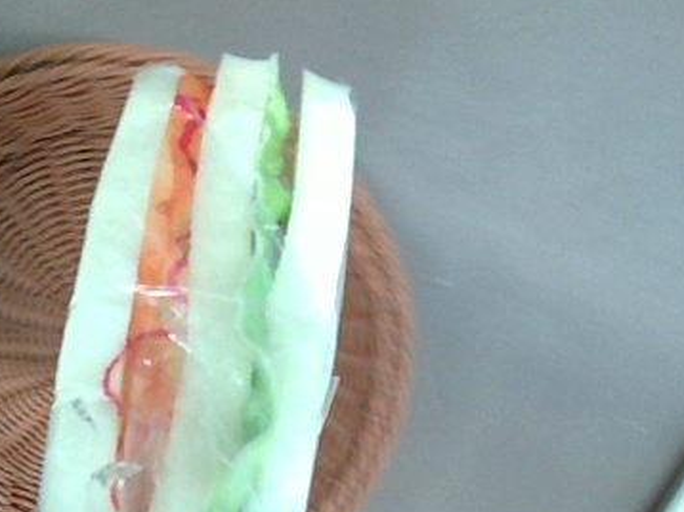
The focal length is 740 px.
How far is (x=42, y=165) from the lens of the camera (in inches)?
14.34

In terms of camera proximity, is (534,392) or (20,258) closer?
(20,258)

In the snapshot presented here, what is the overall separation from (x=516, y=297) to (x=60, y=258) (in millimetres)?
246

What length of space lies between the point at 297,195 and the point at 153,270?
0.103 feet

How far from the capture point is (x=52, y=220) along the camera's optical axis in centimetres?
37.0

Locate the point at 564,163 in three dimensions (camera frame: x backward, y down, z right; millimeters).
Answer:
(-407, -47, 114)

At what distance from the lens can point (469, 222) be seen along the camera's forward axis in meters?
0.407

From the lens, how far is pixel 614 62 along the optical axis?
400 millimetres

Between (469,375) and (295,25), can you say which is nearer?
(295,25)

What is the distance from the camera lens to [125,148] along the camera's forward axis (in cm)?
14.5

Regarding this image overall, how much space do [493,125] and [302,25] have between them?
0.359 ft

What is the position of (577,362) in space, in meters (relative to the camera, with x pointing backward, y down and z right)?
(-0.430, 0.060, 0.131)

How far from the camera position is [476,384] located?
42.7 centimetres

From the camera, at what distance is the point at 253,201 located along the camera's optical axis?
0.141m

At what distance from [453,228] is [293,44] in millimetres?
126

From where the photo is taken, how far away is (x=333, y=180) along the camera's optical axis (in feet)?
0.478

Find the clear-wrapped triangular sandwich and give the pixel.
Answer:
(199, 415)
